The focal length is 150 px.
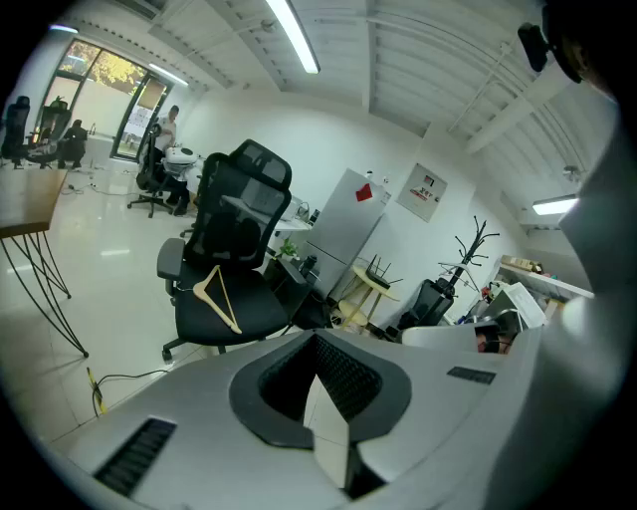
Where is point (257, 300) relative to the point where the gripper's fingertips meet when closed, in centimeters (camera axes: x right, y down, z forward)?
(-29.9, 20.5, 61.6)

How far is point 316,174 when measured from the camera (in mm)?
2026

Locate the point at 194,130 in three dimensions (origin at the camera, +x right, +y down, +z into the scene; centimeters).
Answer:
(-307.1, -307.1, 263.7)

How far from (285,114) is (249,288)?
2.840 meters

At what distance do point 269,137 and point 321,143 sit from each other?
970 mm

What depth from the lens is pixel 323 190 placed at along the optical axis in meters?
2.019

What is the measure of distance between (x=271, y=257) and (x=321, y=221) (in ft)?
3.675

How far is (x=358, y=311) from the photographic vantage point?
1.710 m

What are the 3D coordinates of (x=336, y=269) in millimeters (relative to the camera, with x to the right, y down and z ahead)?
(242, 205, 1576)

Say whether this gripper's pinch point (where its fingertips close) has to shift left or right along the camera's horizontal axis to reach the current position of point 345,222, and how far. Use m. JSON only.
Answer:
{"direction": "right", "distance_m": 0.305}

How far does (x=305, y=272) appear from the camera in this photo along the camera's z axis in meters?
1.239

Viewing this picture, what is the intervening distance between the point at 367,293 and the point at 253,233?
1171 mm

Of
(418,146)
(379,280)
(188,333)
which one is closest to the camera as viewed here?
(188,333)

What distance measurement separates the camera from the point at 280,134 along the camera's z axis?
83.02 inches

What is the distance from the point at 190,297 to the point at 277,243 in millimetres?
1814

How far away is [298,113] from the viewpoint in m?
1.980

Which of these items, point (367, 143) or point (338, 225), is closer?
point (338, 225)

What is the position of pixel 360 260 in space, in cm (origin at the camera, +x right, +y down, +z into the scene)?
(58.4, 12.9, 183.3)

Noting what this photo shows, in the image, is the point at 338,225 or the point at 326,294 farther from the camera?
the point at 326,294

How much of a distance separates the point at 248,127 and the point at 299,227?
2.460 m

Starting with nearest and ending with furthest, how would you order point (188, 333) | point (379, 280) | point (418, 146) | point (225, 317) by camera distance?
1. point (188, 333)
2. point (225, 317)
3. point (379, 280)
4. point (418, 146)

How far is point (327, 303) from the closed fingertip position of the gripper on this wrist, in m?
1.997

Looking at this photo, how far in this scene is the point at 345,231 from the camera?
1.471 meters

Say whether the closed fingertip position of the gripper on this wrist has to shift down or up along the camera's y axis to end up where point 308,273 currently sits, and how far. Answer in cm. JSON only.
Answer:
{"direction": "down", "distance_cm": 14.1}

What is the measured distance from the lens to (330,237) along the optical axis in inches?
59.00

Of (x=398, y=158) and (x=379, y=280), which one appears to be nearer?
(x=379, y=280)

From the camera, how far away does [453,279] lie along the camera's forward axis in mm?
1027
